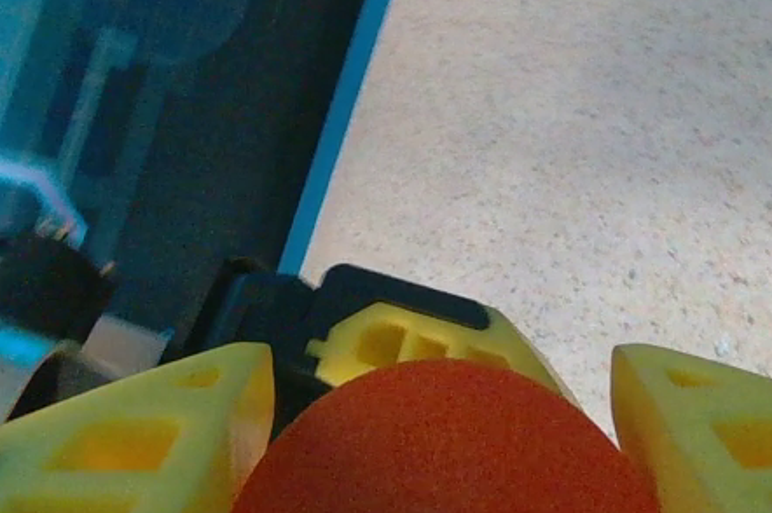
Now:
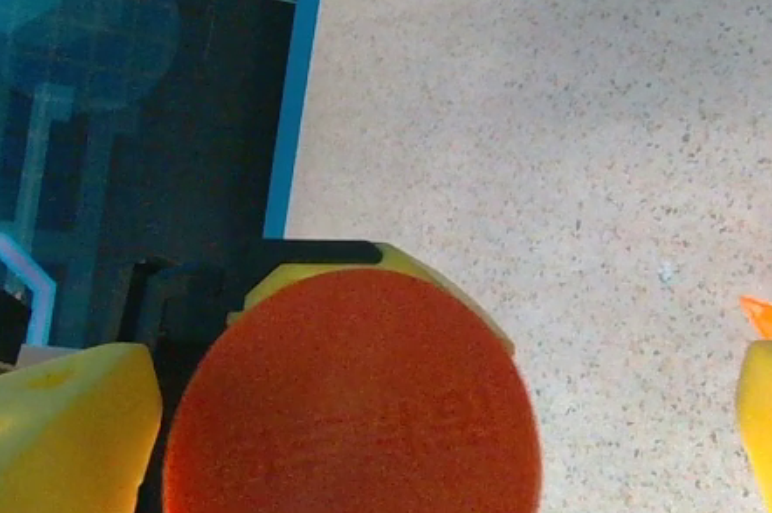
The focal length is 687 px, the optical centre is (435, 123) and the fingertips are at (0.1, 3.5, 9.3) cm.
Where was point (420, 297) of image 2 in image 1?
[556, 415]
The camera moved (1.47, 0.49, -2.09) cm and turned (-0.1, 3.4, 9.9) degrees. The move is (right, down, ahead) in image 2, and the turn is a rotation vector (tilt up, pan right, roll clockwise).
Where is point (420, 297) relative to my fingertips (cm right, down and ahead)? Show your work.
In image 1: (556, 415)
Lens distortion: small
Corrected for the turn = (556, 415) rotated by (0.1, -3.4, -9.9) degrees = (562, 389)
Parallax in x = 562 - 420 = 142 px
Pixels from centre = 562 - 435 = 127 px
Depth = (focal length * move right - pixels from centre * move ahead) / parallax = (687 * 1.47 - 127 * (-2.09)) / 142 = (1009.89 - (-265.43)) / 142 = 1275.32 / 142 = 9.0 cm
Right of the camera = (x - centre x) * depth / focal length = (420 - 435) * 9.0 / 687 = -0.2 cm
Down from the camera = (y - centre y) * depth / focal length = (297 - 123) * 9.0 / 687 = 2.3 cm
Offset = (right, down, depth) - fingertips = (-0.2, 2.3, 9.0) - (0.1, 3.5, 9.3) = (-0.3, -1.2, -0.3) cm
Would the fingertips close on that exact spot? maybe
